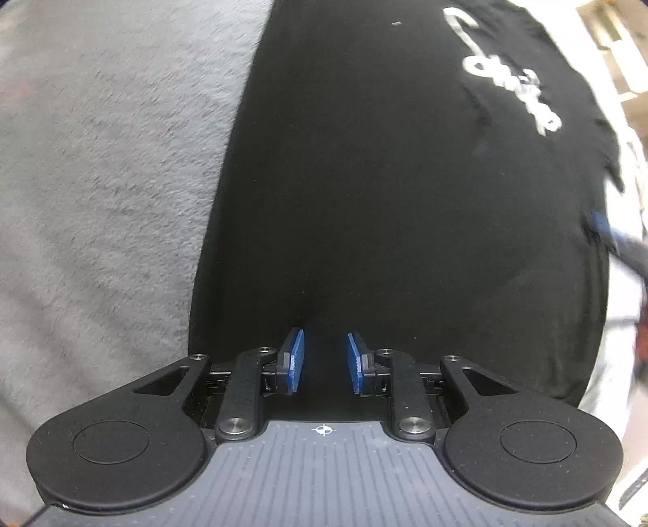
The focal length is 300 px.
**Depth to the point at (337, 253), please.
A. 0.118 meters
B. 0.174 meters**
B. 0.174 meters

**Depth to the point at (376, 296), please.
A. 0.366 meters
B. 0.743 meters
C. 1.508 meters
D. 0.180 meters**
D. 0.180 meters

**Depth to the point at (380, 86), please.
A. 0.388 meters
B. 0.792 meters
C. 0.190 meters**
C. 0.190 meters

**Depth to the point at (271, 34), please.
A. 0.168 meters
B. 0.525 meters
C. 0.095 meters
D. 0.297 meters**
A. 0.168 meters

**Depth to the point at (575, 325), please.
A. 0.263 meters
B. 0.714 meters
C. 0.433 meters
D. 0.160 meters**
A. 0.263 meters

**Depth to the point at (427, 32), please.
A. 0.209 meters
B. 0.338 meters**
A. 0.209 meters

